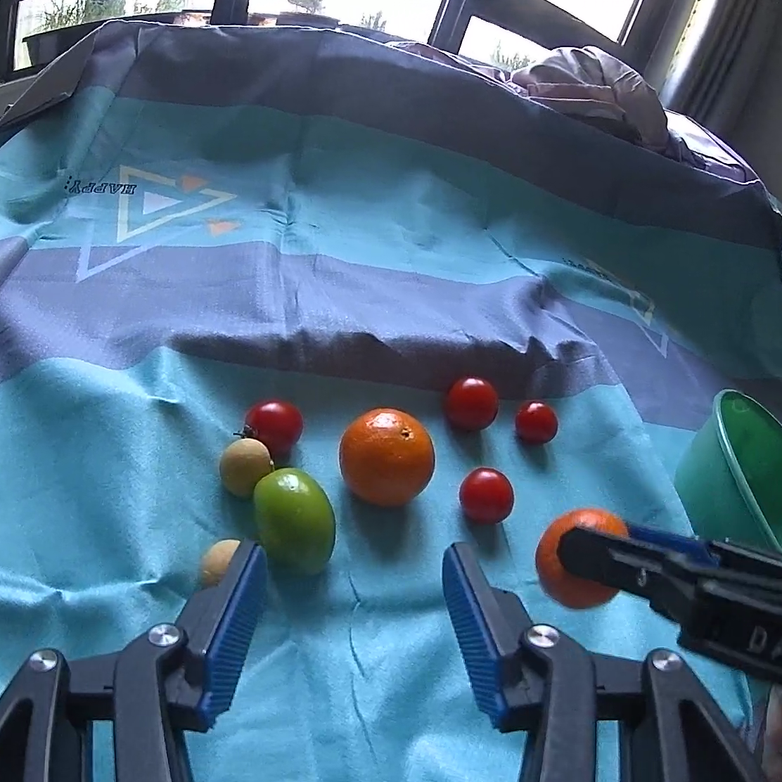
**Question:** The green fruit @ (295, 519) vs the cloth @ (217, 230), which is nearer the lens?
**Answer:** green fruit

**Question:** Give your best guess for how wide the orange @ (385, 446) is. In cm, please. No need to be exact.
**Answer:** 4

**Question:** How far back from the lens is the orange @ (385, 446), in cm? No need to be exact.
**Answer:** 19

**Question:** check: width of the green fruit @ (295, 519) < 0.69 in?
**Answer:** nope

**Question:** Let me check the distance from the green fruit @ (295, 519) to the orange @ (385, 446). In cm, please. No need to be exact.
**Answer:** 5

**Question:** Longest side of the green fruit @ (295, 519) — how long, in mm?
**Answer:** 44

